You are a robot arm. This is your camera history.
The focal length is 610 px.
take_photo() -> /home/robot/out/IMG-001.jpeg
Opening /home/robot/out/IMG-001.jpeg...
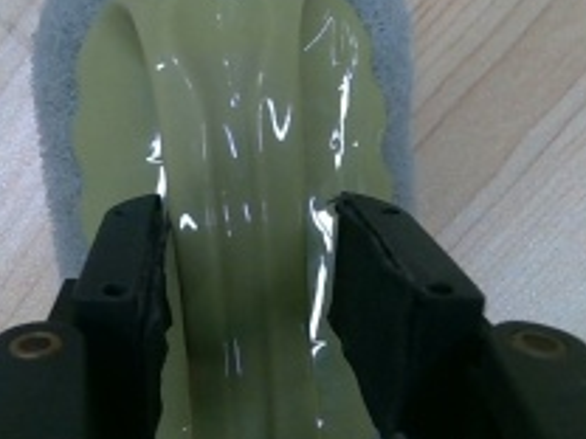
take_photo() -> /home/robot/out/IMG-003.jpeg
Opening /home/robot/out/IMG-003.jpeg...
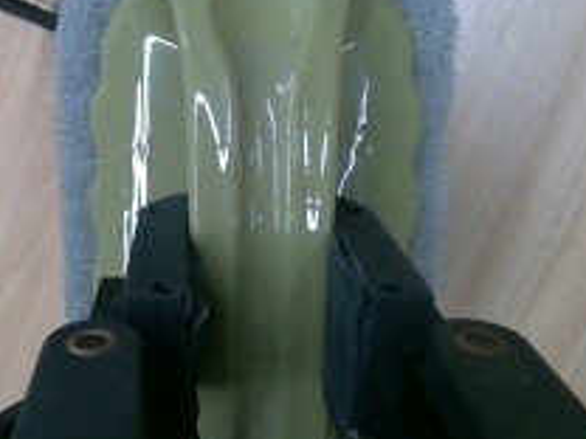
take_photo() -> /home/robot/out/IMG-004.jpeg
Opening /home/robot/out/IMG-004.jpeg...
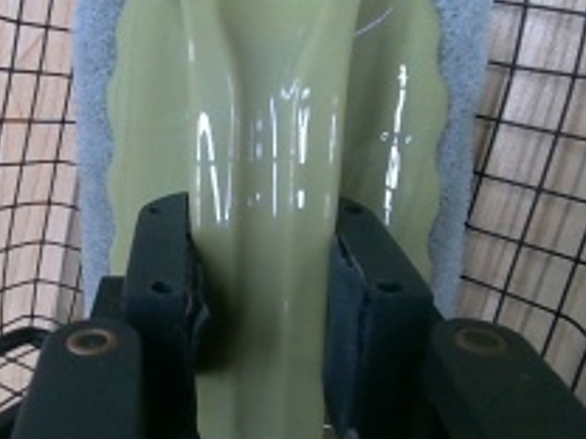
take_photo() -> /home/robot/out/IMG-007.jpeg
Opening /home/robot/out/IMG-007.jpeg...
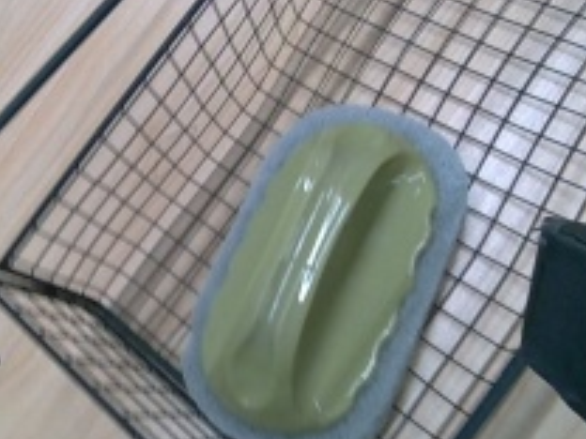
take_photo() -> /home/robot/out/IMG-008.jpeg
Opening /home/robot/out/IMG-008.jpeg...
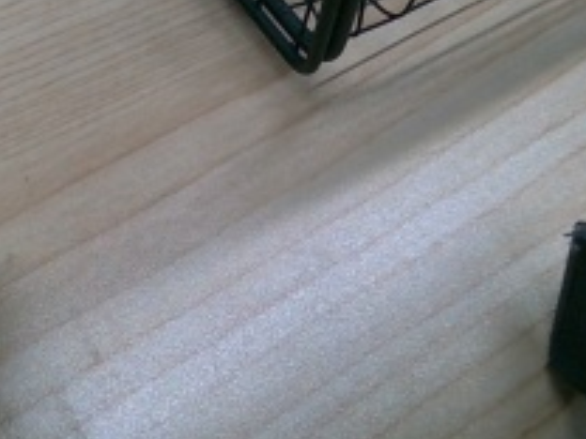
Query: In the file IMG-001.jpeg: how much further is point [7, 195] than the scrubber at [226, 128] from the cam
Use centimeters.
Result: 4.6 cm
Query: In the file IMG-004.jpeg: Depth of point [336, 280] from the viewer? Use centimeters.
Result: 8.7 cm
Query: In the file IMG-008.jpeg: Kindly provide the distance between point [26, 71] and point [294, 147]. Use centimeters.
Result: 5.5 cm
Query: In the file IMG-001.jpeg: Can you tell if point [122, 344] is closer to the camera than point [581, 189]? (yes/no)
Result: yes
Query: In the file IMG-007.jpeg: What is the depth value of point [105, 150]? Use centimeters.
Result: 29.3 cm
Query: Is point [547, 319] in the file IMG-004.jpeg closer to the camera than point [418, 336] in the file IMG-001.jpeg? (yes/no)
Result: no
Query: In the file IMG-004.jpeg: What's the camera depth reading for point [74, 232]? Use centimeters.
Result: 18.9 cm
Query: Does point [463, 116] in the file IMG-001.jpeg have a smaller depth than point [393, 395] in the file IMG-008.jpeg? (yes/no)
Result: no
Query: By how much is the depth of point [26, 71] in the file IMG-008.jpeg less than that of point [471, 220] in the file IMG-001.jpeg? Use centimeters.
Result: 4.2 cm
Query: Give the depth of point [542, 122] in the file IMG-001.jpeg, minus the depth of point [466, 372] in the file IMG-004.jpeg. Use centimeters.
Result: 8.5 cm
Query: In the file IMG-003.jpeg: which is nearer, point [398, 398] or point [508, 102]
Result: point [398, 398]
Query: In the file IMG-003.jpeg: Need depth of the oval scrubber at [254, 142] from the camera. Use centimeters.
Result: 8.7 cm
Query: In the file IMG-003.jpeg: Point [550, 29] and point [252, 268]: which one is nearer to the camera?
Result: point [252, 268]
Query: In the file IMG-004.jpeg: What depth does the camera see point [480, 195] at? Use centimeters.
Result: 15.8 cm
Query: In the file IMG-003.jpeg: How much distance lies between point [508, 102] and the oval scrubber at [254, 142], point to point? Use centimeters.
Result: 18.0 cm
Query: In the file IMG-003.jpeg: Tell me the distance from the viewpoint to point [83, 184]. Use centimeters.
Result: 12.7 cm
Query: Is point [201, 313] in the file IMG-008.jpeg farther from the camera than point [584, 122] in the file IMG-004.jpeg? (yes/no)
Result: no
